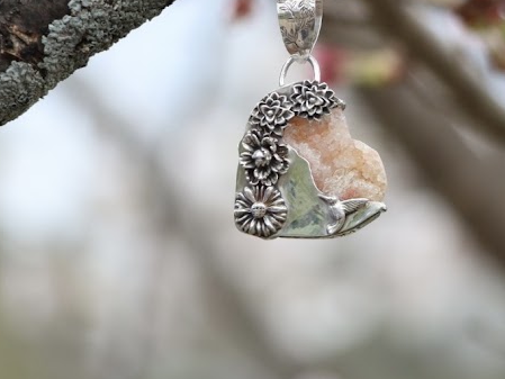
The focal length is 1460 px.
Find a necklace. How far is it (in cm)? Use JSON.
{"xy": [303, 111], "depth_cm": 30.0}
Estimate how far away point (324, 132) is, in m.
0.30
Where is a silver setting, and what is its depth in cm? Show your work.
Location: (290, 173)
Edge pixels: (286, 63), (301, 236)
Size in the image = √((301 − 286)² + (236 − 63)²) = 174 px
Real size ≈ 3.5 cm
Distance = focal length × real size ÷ size in the image = 1460 × 3.5 ÷ 174 = 29.4 cm
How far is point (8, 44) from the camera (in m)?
0.27
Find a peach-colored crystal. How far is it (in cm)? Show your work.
Location: (337, 158)
Edge pixels: (294, 118), (384, 198)
Size in the image = √((384 − 294)² + (198 − 118)²) = 120 px
Real size ≈ 2.5 cm
Distance = focal length × real size ÷ size in the image = 1460 × 2.5 ÷ 120 = 30.4 cm
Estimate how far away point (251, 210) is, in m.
0.29
